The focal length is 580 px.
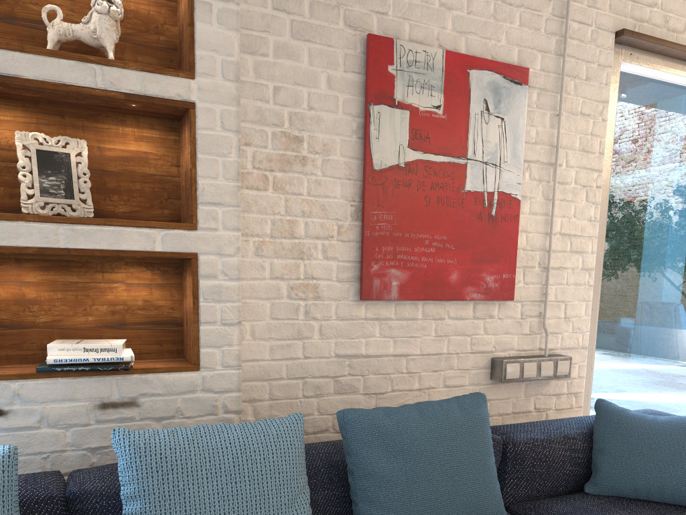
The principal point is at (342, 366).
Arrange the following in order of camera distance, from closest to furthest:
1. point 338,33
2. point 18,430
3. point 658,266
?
point 18,430, point 338,33, point 658,266

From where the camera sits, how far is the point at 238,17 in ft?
5.78

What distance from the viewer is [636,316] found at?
307 centimetres

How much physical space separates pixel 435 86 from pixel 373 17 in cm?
33

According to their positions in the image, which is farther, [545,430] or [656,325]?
[656,325]

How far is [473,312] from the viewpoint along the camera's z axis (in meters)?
2.50

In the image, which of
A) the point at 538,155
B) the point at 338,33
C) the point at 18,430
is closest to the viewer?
the point at 18,430

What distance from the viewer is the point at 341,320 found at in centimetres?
225

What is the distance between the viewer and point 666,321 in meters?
3.18

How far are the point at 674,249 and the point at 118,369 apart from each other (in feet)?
9.44

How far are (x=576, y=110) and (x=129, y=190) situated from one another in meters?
1.94

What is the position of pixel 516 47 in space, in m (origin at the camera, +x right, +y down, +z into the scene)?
(0.71, -1.31, 2.40)

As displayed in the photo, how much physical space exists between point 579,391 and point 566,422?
56 centimetres

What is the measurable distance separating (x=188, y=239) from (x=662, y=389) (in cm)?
273

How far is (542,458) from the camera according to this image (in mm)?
2170

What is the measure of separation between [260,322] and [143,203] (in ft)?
1.81

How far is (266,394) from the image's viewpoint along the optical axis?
7.10 feet

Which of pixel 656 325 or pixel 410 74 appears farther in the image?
pixel 656 325

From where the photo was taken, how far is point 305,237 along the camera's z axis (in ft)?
7.01

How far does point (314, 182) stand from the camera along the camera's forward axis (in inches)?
83.5

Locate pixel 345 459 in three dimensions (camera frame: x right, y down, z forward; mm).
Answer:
(7, 294, 1859)

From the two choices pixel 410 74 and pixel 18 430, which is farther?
pixel 410 74

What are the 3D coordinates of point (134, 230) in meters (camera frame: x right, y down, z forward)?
(-0.62, -0.40, 1.73)
